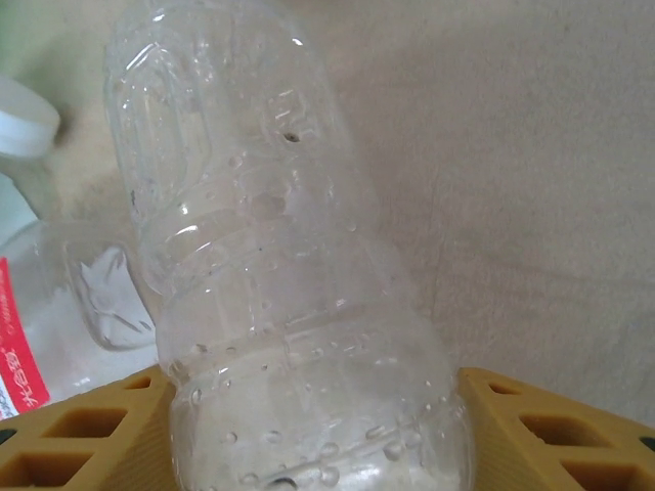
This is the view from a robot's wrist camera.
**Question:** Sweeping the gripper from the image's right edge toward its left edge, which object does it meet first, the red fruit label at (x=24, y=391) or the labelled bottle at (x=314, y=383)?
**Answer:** the labelled bottle

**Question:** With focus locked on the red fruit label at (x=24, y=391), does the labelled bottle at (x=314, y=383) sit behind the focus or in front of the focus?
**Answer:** in front of the focus

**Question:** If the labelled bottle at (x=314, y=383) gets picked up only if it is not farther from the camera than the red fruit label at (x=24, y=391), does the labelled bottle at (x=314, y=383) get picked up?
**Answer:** yes

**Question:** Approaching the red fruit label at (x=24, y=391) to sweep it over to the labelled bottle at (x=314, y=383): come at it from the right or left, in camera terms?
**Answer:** left

